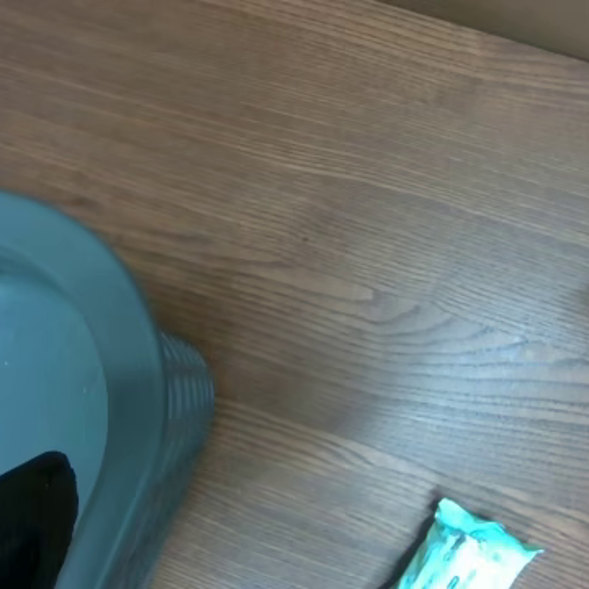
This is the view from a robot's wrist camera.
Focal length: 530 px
[request] How far are the tips of the gripper jaws from the teal packet in millimetres? Tell me briefly.
[reply] About 341 mm from the teal packet.
